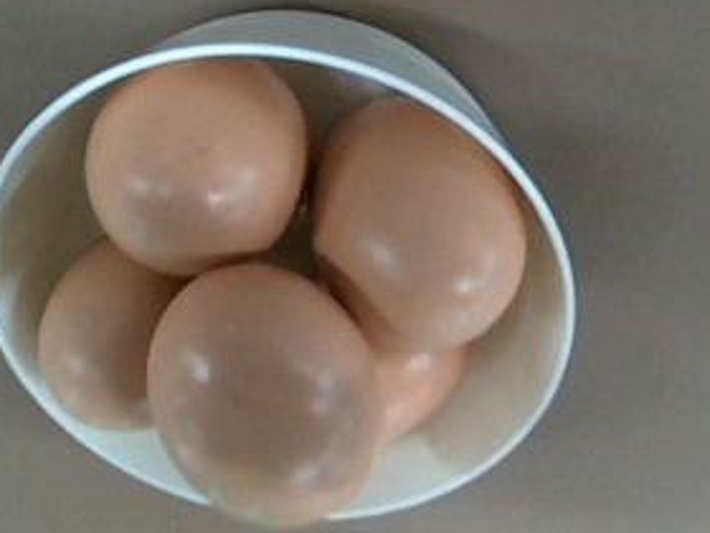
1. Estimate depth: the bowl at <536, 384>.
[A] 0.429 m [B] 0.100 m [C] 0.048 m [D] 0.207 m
D
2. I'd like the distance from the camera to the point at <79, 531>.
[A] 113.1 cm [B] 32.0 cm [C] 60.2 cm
B
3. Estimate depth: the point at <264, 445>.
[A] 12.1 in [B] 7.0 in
B
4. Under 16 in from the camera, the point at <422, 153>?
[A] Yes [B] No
A
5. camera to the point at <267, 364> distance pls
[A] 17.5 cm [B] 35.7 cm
A
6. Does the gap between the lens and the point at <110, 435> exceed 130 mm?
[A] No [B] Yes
B
